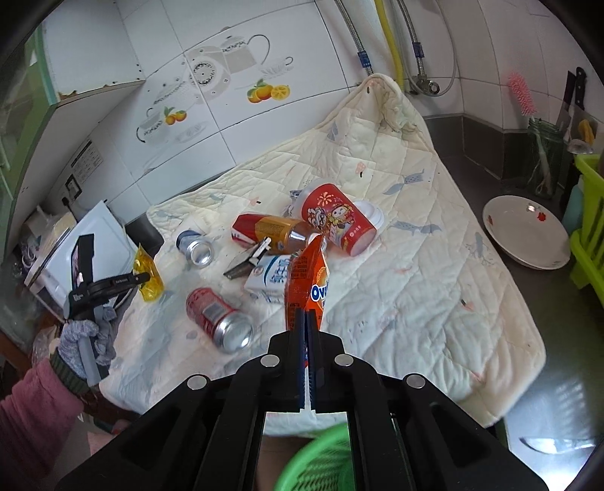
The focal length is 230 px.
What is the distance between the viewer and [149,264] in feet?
1.21

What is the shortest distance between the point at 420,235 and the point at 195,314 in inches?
13.94

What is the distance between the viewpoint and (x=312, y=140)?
0.48m

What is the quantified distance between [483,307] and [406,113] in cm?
37.3

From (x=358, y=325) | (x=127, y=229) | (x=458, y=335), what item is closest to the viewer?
(x=458, y=335)

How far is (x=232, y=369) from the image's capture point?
0.28m

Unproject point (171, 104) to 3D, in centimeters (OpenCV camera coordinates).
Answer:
(-32.7, -38.4, 42.1)

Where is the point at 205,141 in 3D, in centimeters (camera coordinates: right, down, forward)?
(-24.5, -29.5, 50.6)

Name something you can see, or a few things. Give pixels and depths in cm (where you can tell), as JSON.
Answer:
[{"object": "green basket", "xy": [317, 461]}, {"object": "red cup", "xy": [338, 219], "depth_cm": 32.5}, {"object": "orange snack packet", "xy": [308, 283]}, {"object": "white plate", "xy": [527, 232]}, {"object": "milk carton", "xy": [270, 278], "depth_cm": 31.7}]

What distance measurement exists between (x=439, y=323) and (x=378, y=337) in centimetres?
7.5

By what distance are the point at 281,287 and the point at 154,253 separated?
0.57 metres

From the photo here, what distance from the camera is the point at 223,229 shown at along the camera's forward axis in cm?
56.1

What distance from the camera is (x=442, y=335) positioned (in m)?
0.22

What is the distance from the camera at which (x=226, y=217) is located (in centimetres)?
58.2

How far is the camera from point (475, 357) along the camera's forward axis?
0.594ft

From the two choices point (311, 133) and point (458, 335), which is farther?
point (311, 133)

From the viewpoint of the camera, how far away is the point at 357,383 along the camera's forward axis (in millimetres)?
64

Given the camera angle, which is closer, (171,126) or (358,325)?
(358,325)
